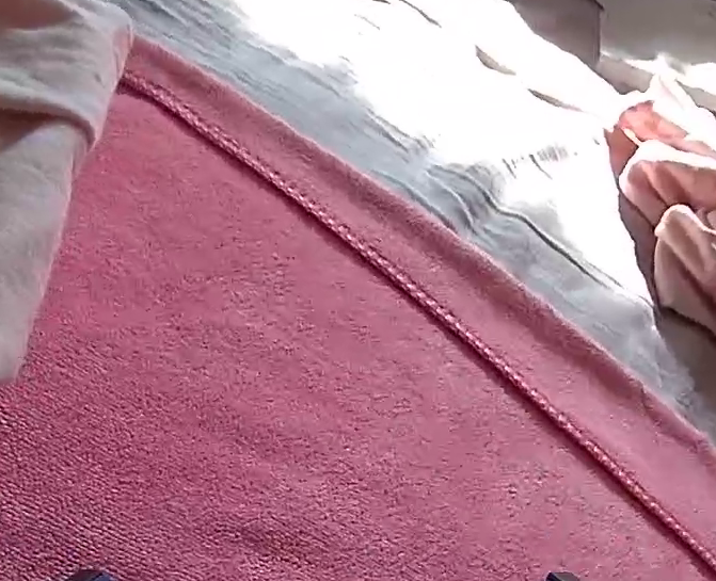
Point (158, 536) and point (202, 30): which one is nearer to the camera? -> point (158, 536)
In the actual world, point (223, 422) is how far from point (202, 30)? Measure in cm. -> 20.7 cm
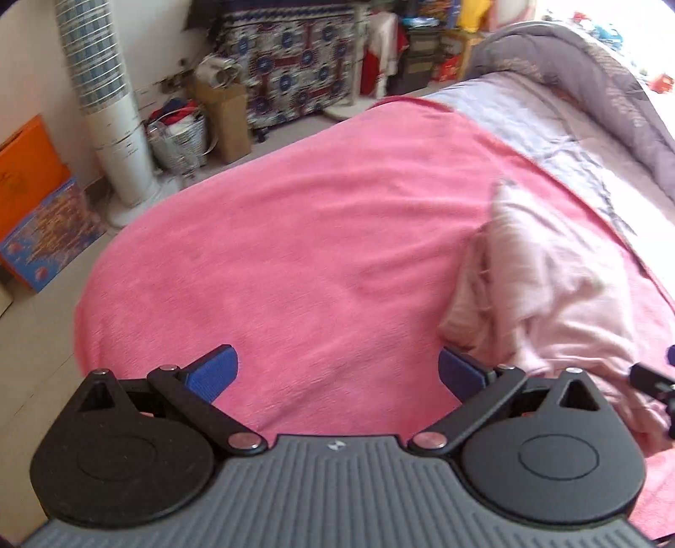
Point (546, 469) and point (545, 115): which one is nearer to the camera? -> point (546, 469)
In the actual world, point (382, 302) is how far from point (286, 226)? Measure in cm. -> 9.3 cm
